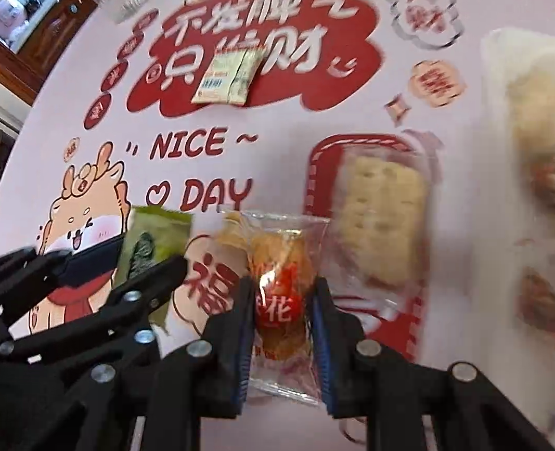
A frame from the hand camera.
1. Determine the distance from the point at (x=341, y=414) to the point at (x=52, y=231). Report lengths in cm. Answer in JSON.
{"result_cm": 40.6}
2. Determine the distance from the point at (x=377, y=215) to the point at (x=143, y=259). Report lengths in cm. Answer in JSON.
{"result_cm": 13.8}
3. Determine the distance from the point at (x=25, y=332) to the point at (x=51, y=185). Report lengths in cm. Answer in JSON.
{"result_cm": 20.8}
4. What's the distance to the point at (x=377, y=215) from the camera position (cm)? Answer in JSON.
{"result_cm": 19.2}
